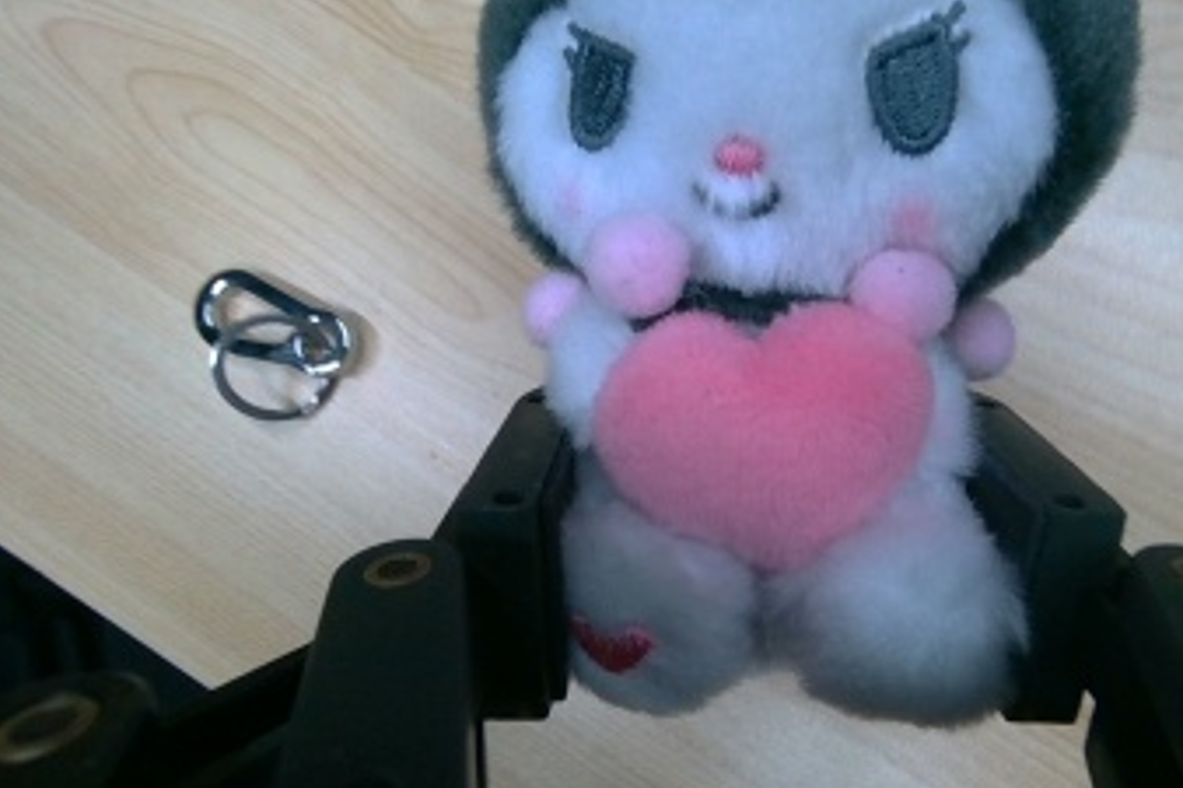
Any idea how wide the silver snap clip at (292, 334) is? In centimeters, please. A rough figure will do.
About 4 centimeters, judging by the image.
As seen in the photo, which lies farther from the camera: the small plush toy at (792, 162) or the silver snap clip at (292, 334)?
It's the silver snap clip.
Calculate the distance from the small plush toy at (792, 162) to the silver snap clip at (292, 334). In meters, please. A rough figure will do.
Estimated: 0.17 meters.
